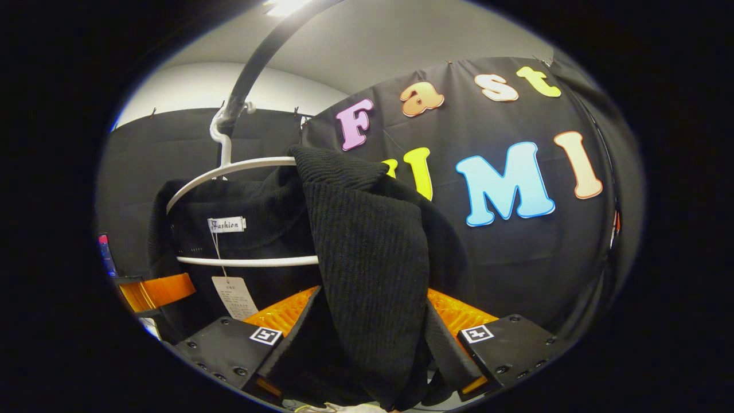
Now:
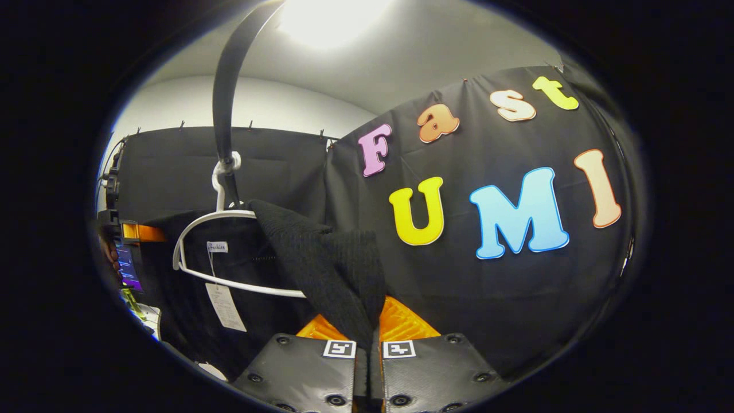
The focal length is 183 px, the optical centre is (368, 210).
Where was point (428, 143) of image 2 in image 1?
[411, 116]
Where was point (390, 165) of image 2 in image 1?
[372, 138]
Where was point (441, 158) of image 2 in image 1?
[426, 130]
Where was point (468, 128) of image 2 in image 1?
[452, 105]
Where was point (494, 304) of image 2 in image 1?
[488, 269]
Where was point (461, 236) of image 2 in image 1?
[450, 204]
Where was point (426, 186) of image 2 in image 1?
[412, 156]
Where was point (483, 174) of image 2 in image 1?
[468, 146]
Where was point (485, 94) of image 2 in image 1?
[470, 76]
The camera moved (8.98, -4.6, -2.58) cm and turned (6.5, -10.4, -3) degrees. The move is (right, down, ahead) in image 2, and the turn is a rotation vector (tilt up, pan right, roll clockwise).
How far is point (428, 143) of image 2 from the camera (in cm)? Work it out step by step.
Same point in image 1: (411, 116)
Lens distortion: too large to triangulate
Depth by eye ≈ 78.4 cm
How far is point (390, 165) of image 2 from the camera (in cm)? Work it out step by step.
Same point in image 1: (372, 138)
Lens distortion: too large to triangulate
Depth by eye ≈ 94.3 cm
